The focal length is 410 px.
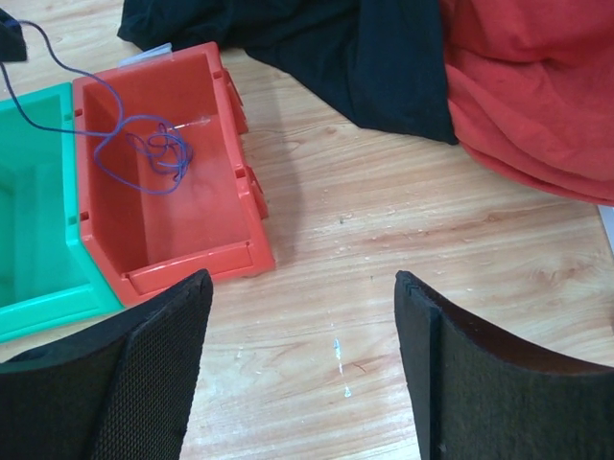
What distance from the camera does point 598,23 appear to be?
0.282m

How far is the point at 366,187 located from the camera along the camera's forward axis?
35.6cm

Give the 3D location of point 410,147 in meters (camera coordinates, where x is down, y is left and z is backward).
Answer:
(-0.074, -0.092, -0.362)

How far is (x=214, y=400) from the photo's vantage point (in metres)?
0.316

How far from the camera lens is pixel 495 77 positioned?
348 millimetres

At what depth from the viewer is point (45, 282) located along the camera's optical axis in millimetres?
363

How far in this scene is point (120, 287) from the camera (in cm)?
30.7

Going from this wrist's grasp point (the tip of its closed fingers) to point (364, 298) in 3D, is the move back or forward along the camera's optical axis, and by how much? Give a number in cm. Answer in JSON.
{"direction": "forward", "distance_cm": 17.6}

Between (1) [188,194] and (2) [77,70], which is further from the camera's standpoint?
(2) [77,70]

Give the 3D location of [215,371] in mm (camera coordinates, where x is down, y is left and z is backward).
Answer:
(110, 71, -323)

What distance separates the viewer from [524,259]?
31.8 centimetres

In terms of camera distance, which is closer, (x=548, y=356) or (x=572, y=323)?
(x=548, y=356)

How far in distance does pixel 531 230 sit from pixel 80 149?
1.163 ft

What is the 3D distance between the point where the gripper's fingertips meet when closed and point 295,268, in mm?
192

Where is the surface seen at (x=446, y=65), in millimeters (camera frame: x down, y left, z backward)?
(-120, -102, -296)

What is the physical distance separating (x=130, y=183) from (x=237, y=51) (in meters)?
0.174

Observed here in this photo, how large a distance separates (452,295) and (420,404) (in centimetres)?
22.4

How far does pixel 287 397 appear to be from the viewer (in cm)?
30.9

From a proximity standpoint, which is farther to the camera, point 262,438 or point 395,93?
point 395,93

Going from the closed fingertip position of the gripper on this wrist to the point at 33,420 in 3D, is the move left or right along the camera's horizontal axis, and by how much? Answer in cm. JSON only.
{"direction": "left", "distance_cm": 3.6}

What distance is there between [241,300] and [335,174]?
13.4 centimetres

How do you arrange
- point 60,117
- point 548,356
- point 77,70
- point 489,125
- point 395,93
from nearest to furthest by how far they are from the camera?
1. point 548,356
2. point 489,125
3. point 395,93
4. point 60,117
5. point 77,70

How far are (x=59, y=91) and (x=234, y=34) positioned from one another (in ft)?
0.514

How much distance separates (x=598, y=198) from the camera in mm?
241

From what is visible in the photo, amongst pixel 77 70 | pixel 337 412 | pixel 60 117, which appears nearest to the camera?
pixel 337 412

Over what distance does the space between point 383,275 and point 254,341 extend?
0.375 feet

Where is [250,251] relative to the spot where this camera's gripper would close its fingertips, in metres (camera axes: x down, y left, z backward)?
(-0.003, 0.040, -0.155)
